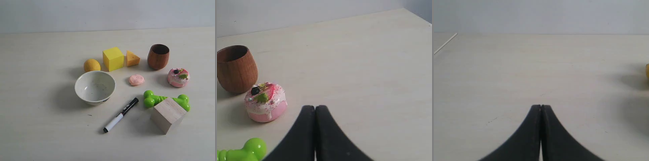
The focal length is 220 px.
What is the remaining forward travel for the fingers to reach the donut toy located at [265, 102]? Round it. 19 centimetres.
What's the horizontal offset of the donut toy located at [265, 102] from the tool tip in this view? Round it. Left: 7 centimetres.
